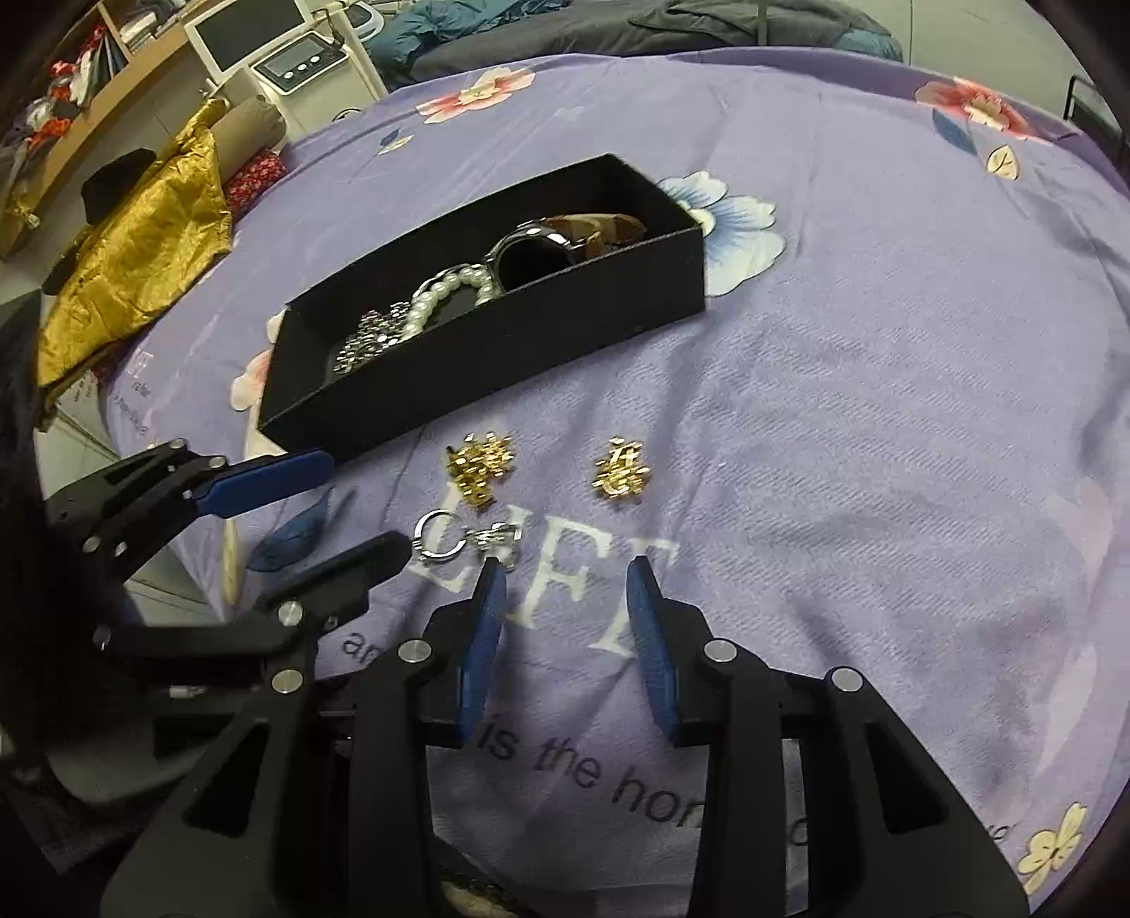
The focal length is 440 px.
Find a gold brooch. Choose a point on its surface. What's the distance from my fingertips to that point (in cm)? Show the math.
Where the fingertips would meet: pixel (566, 577), depth ≈ 12.9 cm
Gold brooch: pixel (480, 463), depth ≈ 16.0 cm
Forward = object depth − fingertip depth = 16.0 − 12.9 = 3.1 cm
Right of the fingertips ≈ -3.2 cm
Down from the fingertips ≈ -3.4 cm
Straight-line distance = √(forward² + right² + down²) = √(3.1² + (-3.2)² + (-3.4)²) = 5.6 cm
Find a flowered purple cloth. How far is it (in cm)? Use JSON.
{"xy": [882, 395], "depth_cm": 12.3}
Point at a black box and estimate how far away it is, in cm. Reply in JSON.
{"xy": [494, 352], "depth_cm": 16.1}
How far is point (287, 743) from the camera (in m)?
0.049
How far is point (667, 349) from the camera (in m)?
0.159
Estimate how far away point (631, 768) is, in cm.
9.9
